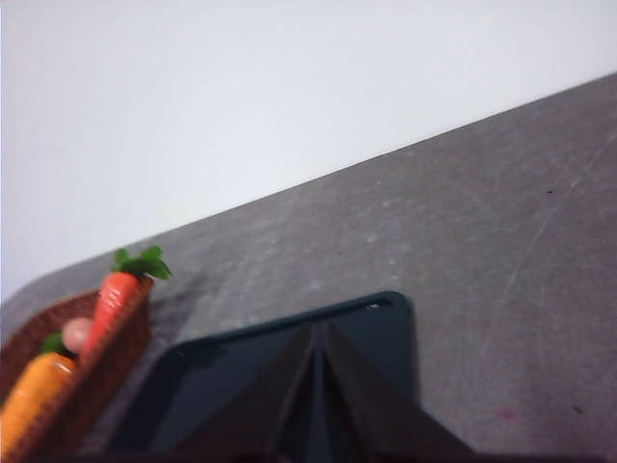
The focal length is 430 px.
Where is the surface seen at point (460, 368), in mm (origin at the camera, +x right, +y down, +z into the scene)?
(97, 93, 293)

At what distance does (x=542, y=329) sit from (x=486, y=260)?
9.4 centimetres

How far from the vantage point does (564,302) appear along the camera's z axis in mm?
303

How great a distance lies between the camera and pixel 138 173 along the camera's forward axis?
81.7 cm

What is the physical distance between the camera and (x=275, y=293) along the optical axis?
1.577 feet

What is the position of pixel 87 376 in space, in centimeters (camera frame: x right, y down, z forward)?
(-20.5, 13.2, 39.2)

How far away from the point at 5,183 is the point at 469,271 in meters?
0.916

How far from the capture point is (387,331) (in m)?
0.351

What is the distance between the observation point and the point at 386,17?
62.2 cm

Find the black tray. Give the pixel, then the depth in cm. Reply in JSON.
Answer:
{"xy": [381, 319], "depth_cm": 36.5}

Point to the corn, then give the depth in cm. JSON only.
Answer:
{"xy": [28, 399], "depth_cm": 40.2}

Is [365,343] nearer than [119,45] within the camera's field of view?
Yes

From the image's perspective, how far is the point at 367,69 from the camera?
66.1cm

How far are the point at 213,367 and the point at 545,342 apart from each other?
27.9 cm

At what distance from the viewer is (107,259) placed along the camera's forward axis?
0.877 meters

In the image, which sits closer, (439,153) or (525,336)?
(525,336)

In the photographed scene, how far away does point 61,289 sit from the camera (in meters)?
0.839

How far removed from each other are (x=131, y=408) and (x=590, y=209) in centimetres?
44.7

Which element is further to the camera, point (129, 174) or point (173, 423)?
point (129, 174)
